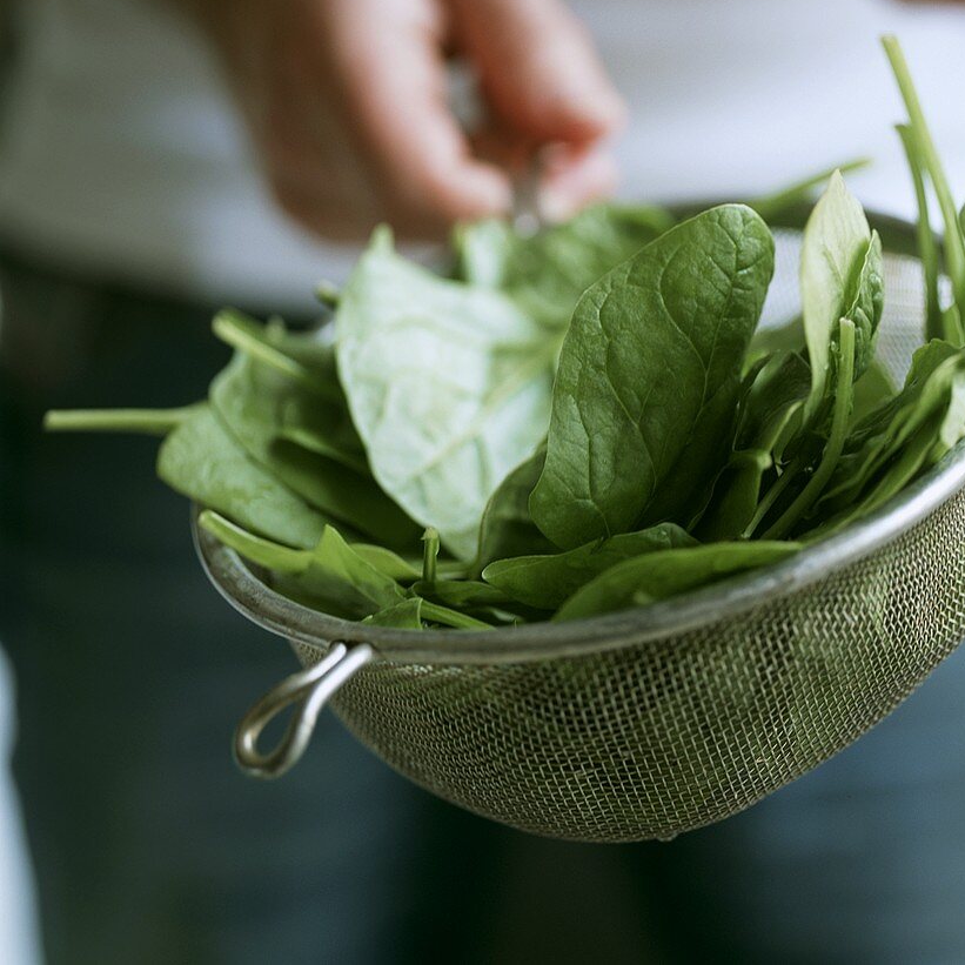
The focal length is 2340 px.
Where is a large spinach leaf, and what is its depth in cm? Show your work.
Location: (651, 380)
Opposite edges: (574, 545), (735, 206)
Size in pixels = √((735 - 574)² + (545 - 206)²) = 375 px
Physical size ≈ 7.7 cm
Distance = focal length · physical size / size in pixels = 2340 · 7.7 / 375 = 48.0 cm
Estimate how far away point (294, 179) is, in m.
0.713
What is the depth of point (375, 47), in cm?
65.7
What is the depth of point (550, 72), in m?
0.652
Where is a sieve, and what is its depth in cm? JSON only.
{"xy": [687, 655], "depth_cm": 49.1}
